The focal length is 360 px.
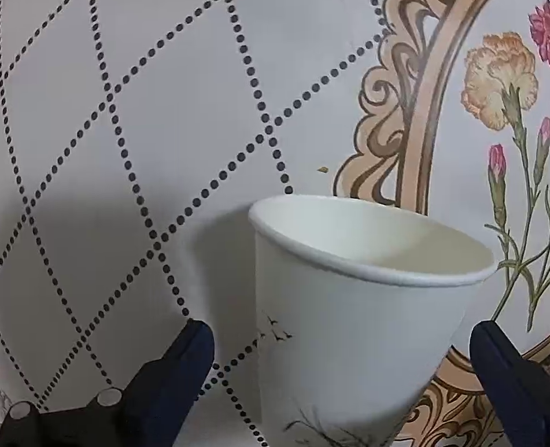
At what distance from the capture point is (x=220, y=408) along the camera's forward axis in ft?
0.455

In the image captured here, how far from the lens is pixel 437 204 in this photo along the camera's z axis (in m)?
0.127

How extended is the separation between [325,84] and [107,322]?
0.409ft

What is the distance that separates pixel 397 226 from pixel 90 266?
0.392 feet

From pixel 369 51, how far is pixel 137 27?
0.288ft

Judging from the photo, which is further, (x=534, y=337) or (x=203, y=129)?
(x=534, y=337)

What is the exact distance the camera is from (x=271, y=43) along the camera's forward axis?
115mm

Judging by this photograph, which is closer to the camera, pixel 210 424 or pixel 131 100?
pixel 131 100

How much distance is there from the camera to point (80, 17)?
11.0 centimetres

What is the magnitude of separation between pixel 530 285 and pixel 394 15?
5.41 inches

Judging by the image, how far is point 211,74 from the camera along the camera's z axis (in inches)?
4.59

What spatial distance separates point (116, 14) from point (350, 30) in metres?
0.090

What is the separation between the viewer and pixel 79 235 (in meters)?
0.124

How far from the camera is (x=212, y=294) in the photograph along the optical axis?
0.426 ft

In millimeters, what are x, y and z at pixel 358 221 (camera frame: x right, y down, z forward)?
(29, -1, 123)

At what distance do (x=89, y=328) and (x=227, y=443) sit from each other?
7.9 cm

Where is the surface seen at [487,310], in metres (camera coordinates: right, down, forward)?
(0.095, 0.040, 0.137)

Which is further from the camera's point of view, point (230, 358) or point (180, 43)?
point (230, 358)

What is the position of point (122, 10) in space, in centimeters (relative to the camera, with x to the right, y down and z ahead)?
(-6.2, -8.0, 11.0)

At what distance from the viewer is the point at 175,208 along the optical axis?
0.124 meters

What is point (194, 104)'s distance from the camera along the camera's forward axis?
0.388ft
